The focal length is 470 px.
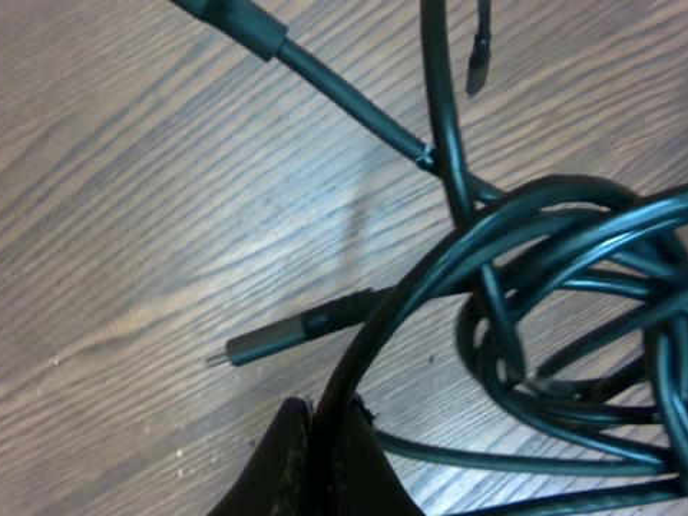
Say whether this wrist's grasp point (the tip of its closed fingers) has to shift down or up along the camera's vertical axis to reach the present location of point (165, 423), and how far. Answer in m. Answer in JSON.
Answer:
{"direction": "down", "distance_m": 0.060}

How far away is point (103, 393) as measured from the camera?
25.8 cm

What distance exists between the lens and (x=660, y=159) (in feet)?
0.920

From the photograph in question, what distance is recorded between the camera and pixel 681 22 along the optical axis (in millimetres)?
286

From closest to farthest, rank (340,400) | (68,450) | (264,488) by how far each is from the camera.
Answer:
1. (264,488)
2. (340,400)
3. (68,450)

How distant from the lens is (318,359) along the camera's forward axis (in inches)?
10.43

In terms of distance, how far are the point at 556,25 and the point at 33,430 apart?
0.387m

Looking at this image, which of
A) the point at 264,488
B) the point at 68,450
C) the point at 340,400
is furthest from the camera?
the point at 68,450

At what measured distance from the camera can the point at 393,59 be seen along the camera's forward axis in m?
0.277

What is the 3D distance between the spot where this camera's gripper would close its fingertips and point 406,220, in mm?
190

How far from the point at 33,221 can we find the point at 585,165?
1.064 feet

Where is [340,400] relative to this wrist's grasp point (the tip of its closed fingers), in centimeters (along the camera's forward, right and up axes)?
(-1.1, 0.4, 0.8)

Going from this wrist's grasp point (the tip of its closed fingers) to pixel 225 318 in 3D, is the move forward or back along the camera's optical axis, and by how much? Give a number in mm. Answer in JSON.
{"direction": "forward", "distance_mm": 169}

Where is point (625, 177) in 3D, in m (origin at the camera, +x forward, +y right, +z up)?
(0.279, 0.165, 0.048)

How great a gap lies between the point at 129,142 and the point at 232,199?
7.0cm

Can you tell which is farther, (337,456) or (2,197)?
(2,197)

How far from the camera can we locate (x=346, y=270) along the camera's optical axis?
0.269 metres

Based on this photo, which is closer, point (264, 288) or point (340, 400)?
point (340, 400)

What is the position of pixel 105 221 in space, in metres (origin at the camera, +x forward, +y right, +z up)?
(0.264, -0.139, 0.021)

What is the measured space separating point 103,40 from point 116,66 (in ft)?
0.059

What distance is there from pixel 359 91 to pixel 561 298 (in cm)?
16.8

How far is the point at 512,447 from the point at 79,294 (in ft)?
0.863

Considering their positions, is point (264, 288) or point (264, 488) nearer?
point (264, 488)

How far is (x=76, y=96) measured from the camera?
0.267 metres

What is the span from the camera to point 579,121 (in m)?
0.280

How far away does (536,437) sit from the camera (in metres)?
0.269

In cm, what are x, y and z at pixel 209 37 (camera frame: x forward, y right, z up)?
(27.3, -8.0, 13.1)
